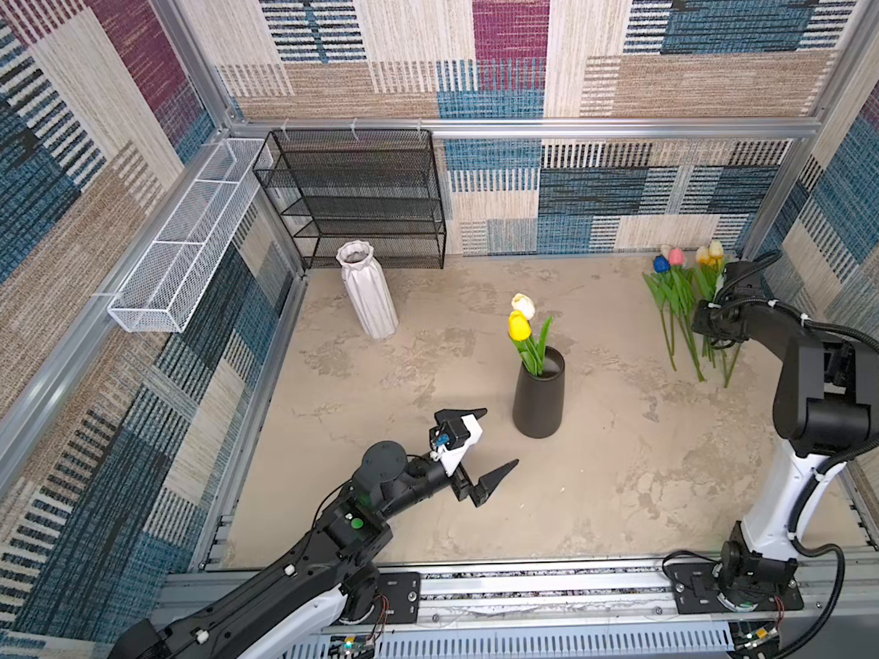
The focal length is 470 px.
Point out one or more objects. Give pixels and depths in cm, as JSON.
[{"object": "white tulip", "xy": [537, 352], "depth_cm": 78.2}, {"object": "black cylindrical vase", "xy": [537, 405], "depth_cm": 91.3}]
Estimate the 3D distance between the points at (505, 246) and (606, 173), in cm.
32.6
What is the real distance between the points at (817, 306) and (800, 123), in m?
0.392
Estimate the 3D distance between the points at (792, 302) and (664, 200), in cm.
38.5
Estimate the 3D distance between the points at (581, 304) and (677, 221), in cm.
34.5
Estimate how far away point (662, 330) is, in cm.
110.1
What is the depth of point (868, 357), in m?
0.551
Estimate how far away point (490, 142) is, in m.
1.028
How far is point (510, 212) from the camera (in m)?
1.178
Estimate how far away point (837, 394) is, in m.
0.558
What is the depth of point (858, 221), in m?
0.888
